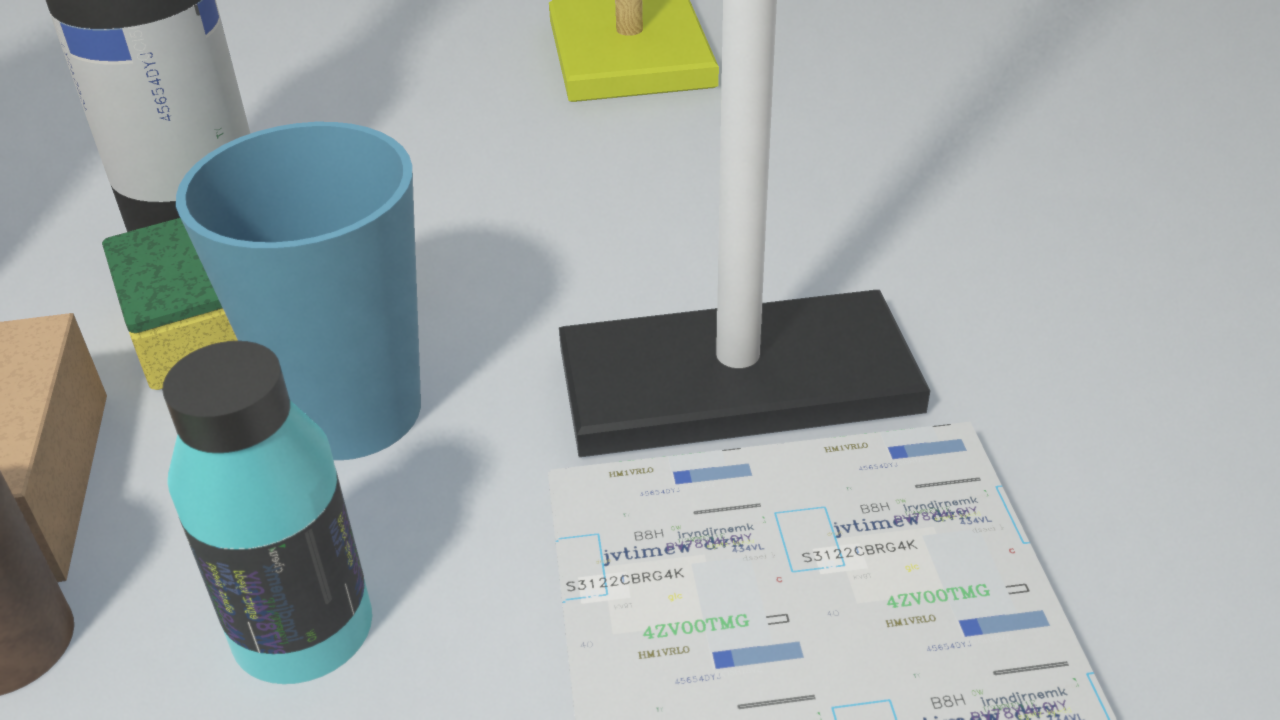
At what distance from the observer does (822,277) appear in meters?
0.52

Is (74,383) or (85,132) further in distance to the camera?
(85,132)

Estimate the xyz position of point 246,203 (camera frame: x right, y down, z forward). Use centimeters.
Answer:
(-13.5, -5.4, 43.2)

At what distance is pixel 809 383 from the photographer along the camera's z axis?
451mm

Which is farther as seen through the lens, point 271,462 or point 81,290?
point 81,290

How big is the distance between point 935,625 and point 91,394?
0.31 meters

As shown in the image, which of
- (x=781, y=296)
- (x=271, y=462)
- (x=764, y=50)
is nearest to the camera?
(x=271, y=462)

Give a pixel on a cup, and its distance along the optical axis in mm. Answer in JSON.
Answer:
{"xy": [322, 283], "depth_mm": 388}

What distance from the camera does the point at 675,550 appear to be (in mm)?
396

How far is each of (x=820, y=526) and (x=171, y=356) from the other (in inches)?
9.86

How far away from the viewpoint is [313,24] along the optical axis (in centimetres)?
71.9

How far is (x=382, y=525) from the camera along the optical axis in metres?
0.42

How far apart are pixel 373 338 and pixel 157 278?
0.12 m

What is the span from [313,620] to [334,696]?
0.03 m

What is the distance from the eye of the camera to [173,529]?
1.397 ft

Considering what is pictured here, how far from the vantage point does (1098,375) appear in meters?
0.47

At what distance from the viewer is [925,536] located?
0.40m

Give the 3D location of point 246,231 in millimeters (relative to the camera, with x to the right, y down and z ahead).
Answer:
(-136, -45, 435)
